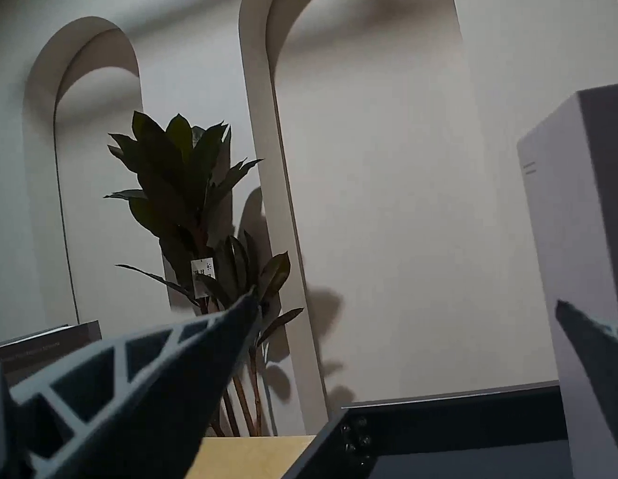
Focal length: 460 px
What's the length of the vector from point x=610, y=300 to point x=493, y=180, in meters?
approx. 1.255 meters
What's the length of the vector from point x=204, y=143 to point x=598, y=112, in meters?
approx. 1.426 meters
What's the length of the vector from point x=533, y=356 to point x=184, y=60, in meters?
approx. 1.651 meters
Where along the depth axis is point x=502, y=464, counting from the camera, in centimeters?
approx. 37.8 centimeters
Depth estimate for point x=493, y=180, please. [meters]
approx. 1.335 meters
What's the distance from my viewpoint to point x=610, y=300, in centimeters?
approx. 17.3 centimeters
